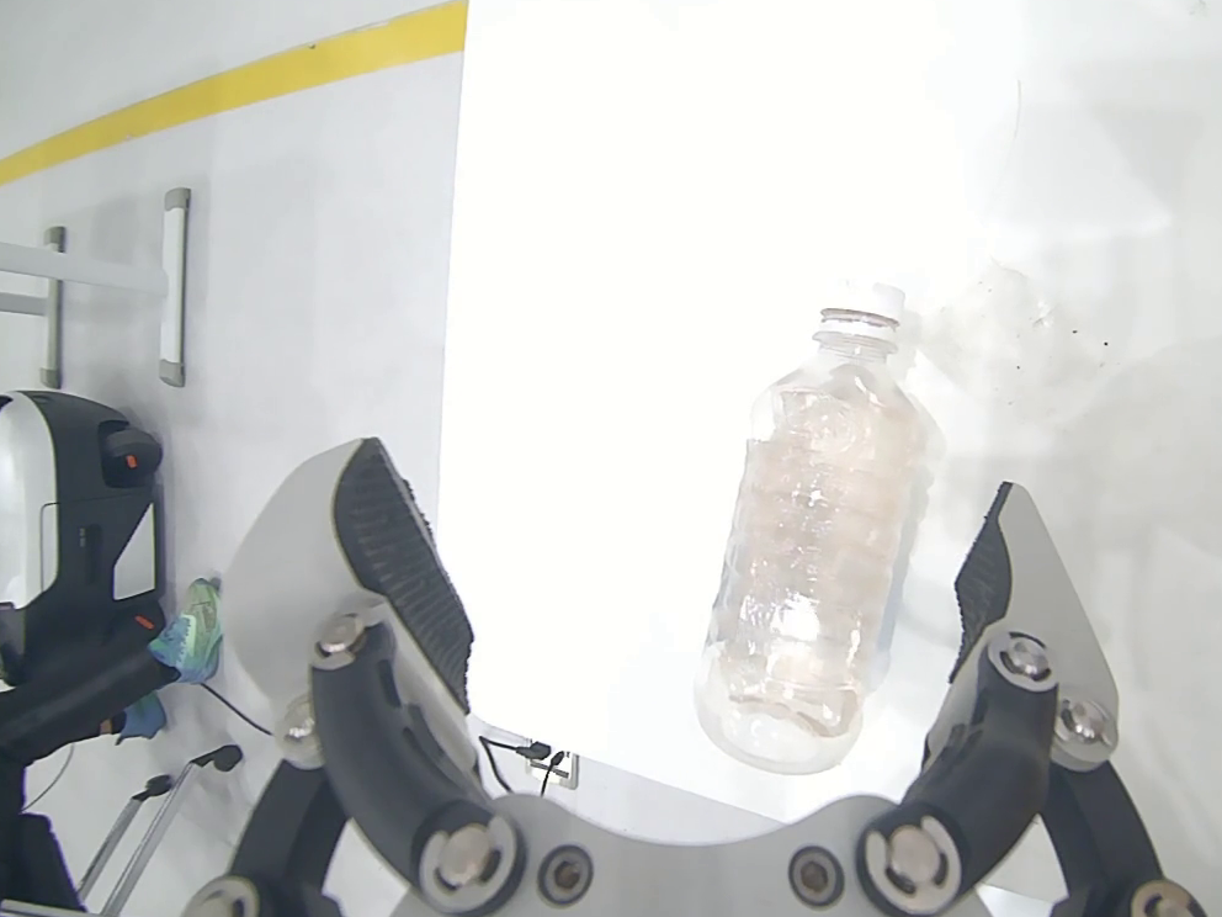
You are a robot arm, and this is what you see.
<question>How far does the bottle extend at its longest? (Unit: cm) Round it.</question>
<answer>about 18 centimetres</answer>
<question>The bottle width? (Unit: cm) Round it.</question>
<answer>about 6 centimetres</answer>
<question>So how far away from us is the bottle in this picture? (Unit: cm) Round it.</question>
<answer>about 21 centimetres</answer>
